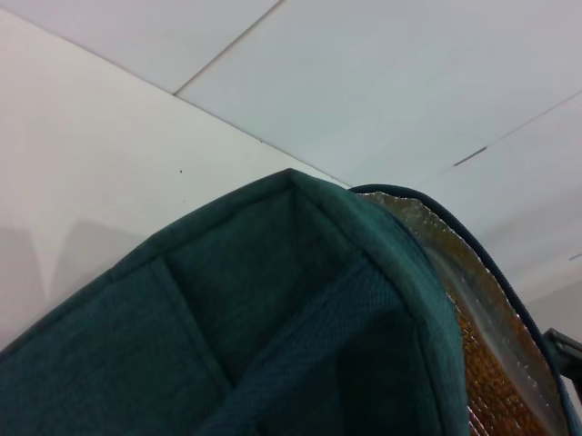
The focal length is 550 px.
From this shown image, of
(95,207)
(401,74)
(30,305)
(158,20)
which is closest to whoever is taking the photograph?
(30,305)

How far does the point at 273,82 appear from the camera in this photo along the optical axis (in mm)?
465

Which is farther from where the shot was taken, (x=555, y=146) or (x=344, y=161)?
(x=555, y=146)

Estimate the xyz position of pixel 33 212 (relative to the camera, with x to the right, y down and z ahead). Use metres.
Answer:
(-0.129, -0.005, 0.287)

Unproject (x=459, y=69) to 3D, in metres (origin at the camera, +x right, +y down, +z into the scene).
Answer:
(0.163, -0.142, 0.522)

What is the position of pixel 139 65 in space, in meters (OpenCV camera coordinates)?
(-0.107, -0.115, 0.411)

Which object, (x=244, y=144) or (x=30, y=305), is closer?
(x=30, y=305)

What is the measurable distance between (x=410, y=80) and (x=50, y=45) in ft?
1.014

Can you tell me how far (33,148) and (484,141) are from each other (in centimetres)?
51.6

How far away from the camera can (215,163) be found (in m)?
0.454

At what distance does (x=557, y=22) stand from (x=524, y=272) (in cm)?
86.6

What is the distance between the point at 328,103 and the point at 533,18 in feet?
0.622

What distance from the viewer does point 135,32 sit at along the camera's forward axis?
15.11 inches

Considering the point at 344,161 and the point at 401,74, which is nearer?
the point at 401,74

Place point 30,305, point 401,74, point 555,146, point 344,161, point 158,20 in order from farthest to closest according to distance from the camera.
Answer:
1. point 555,146
2. point 344,161
3. point 401,74
4. point 158,20
5. point 30,305

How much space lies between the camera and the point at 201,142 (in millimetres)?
452

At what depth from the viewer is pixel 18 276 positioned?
26.3cm

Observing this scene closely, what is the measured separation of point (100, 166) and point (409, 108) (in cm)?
32.7

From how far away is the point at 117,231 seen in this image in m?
0.330

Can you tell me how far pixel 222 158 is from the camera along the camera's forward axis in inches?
18.37

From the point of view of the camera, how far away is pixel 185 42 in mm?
403

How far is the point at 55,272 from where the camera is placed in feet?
0.920

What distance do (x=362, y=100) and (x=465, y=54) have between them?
9.9cm
